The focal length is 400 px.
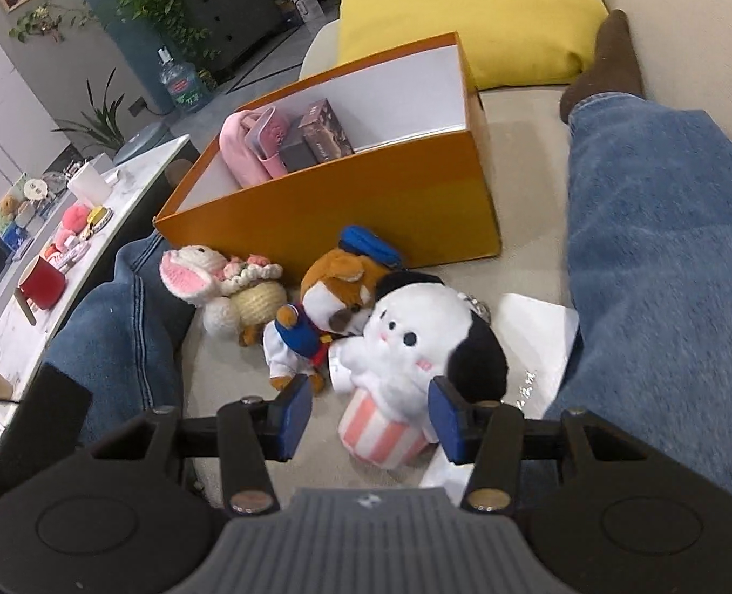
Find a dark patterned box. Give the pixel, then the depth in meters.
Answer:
(327,136), 0.421 meters

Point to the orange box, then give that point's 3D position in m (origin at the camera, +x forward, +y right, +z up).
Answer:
[378,206], at (0.286, 0.009, 0.065)

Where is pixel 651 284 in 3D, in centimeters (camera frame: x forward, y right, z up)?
(13.9, 11.9, 0.5)

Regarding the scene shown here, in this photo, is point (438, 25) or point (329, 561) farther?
point (438, 25)

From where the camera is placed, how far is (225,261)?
0.345 meters

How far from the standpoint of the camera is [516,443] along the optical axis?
76 mm

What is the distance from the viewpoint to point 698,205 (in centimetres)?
15.6

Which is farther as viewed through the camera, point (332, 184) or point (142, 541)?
point (332, 184)

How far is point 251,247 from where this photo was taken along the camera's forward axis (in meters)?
0.351

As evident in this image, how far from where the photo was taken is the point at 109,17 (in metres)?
1.914

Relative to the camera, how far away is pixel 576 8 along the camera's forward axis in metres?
0.388

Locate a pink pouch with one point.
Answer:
(246, 149)

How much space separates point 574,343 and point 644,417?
0.419ft

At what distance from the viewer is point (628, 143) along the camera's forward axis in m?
0.230

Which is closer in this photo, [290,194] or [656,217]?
[656,217]

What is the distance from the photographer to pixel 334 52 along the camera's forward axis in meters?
0.683

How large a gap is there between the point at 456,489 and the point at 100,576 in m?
0.206

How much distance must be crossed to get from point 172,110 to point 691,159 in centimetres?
322.8

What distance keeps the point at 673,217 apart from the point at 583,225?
6.9 cm

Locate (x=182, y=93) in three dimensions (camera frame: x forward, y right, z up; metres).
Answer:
(2.472, -1.346, 1.480)

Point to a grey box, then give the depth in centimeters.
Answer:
(298, 155), 42.6 centimeters
